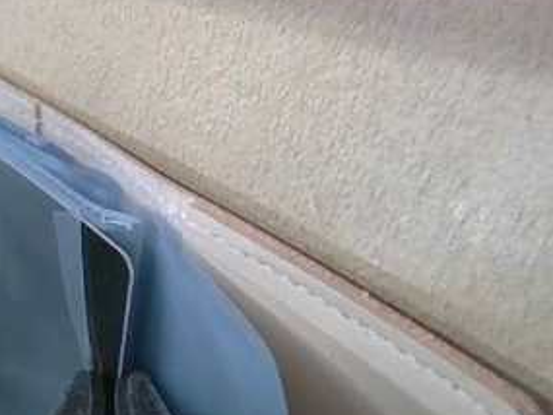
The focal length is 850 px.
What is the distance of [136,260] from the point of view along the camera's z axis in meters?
0.14

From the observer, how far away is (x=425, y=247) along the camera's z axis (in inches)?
4.24

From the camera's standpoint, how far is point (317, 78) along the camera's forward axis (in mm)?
114

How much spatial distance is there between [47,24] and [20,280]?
5.0 cm

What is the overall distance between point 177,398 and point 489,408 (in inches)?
2.14

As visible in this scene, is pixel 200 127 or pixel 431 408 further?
pixel 200 127

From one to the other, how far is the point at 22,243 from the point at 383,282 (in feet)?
0.26

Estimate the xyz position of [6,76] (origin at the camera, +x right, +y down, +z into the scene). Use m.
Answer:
(-0.053, -0.026, 0.162)

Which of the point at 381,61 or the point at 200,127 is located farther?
the point at 200,127

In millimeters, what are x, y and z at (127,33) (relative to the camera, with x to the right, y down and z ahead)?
(-24, -28, 137)

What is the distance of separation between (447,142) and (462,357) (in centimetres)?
2.6

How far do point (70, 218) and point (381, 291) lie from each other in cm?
6.0

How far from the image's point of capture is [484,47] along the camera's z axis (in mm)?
99

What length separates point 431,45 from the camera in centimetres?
10.2

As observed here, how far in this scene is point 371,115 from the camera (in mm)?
109

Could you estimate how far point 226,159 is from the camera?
0.13 metres

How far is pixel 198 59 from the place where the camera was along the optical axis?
127 millimetres

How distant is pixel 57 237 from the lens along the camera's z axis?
0.493 ft

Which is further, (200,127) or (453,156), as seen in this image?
(200,127)

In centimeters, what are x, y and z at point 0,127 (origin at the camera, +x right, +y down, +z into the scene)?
(-5.4, -1.6, 16.1)
